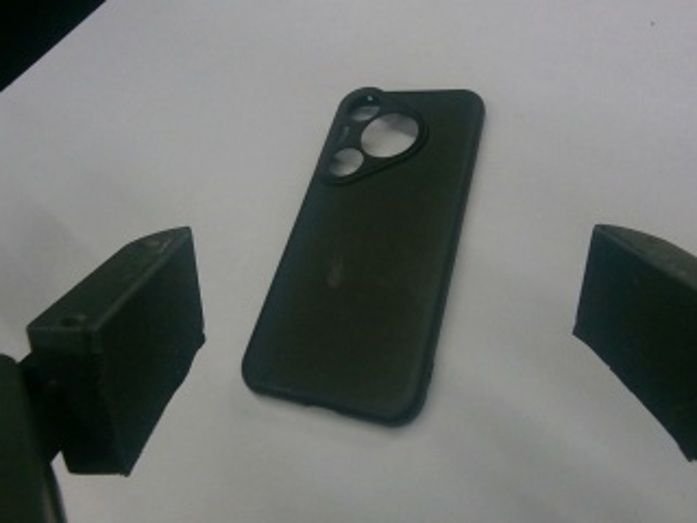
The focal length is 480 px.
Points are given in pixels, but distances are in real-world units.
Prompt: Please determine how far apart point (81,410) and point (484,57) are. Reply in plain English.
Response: It comes to 10 inches.

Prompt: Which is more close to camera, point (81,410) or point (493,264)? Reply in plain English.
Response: I'd say point (81,410).

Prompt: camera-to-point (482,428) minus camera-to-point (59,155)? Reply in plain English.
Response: Depth difference is -7 inches.

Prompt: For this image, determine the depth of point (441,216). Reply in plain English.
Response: Approximately 8 inches.

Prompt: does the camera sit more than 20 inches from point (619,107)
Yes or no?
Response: No

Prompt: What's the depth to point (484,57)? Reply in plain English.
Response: Roughly 10 inches from the viewpoint.

